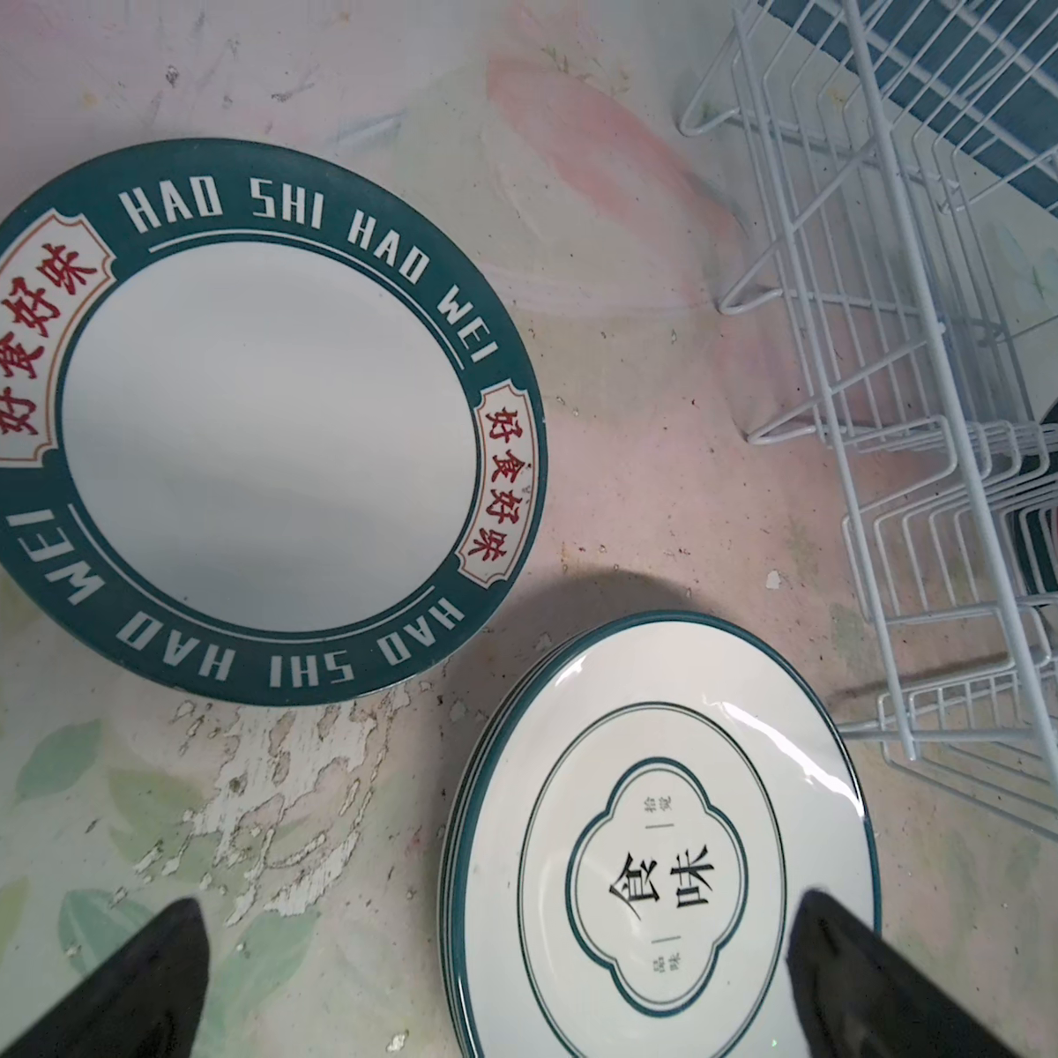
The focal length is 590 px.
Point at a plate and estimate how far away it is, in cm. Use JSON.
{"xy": [244, 402], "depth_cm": 20.6}
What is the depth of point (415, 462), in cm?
22.3
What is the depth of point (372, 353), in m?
0.224
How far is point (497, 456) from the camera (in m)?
0.227
